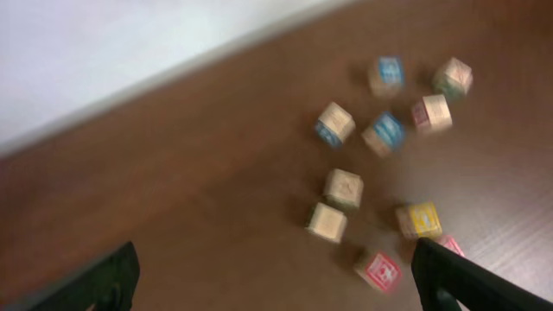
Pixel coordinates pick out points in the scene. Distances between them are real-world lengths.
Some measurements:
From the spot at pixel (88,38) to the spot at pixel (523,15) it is 61.0 cm.
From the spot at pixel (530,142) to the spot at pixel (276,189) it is 36.2 cm.
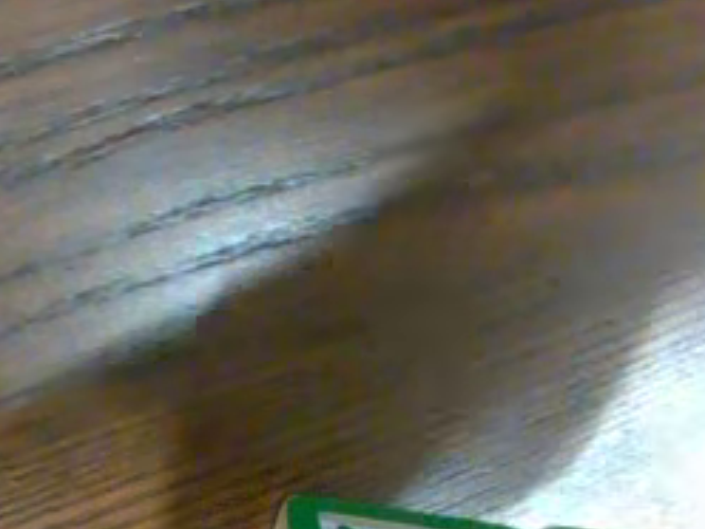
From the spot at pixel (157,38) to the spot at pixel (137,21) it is 0.2 cm.
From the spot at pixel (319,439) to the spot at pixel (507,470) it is 3.4 cm.
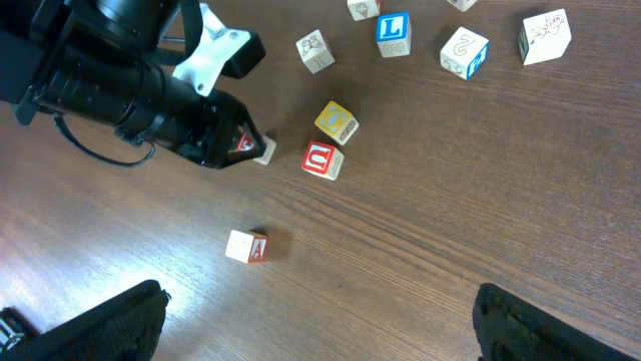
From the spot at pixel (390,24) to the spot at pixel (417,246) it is 22.5 cm.
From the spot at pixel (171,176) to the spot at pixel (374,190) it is 28.5 cm.
